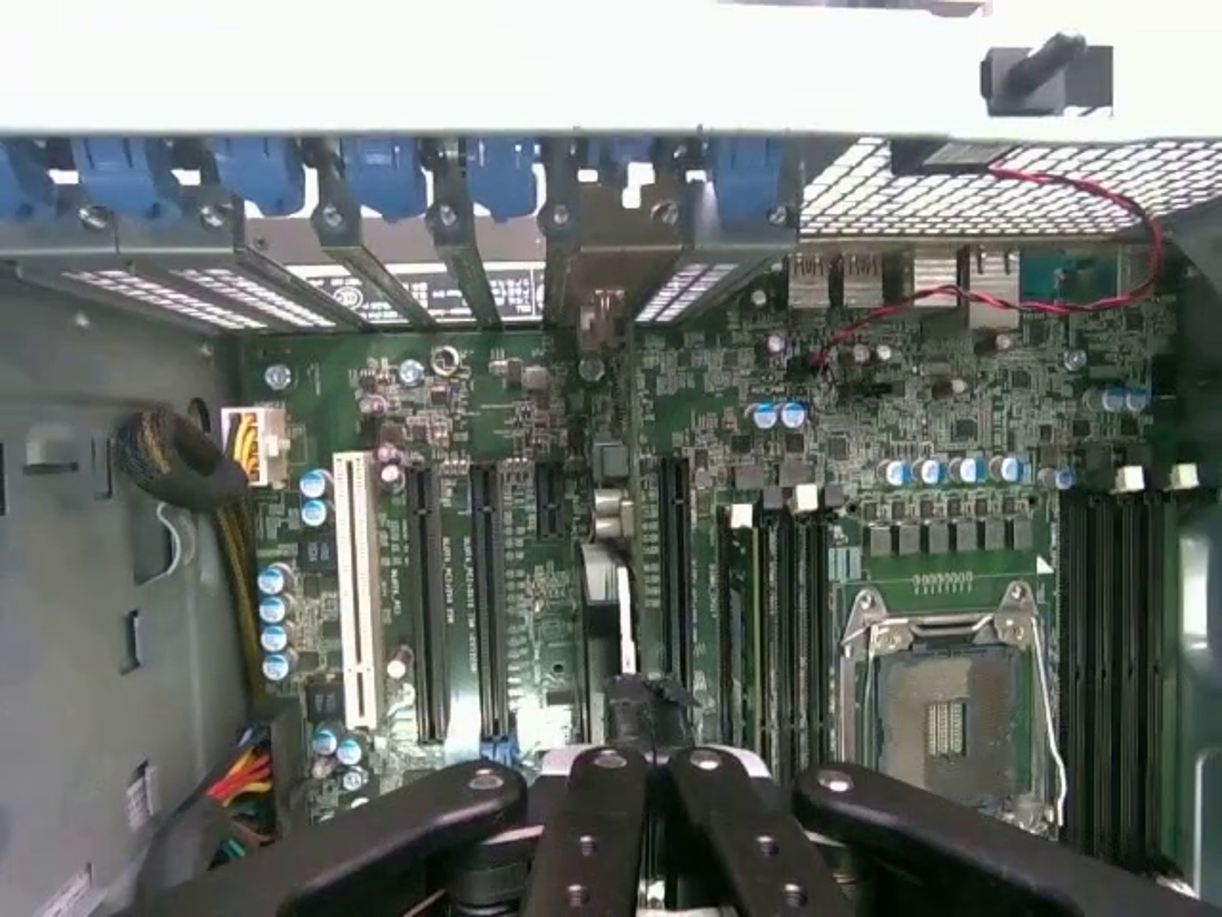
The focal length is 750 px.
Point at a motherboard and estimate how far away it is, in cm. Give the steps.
Position in the image: (516, 516)
Edges: (258, 529), (1149, 550)
Span in the image = √((1149 - 258)² + (550 - 529)²) = 891 px
Real span ≈ 30.7 cm
Depth = focal length · real span / span in the image = 750 · 30.7 / 891 = 25.8 cm
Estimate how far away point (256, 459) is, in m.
0.216
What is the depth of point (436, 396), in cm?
24.4
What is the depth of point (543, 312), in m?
0.223
